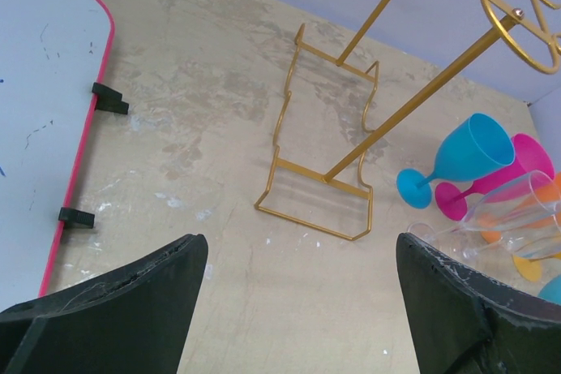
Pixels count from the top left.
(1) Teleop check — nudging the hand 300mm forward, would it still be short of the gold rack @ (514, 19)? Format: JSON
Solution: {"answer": false}
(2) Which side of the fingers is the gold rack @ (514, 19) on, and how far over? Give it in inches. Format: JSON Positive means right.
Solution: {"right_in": 5.7}
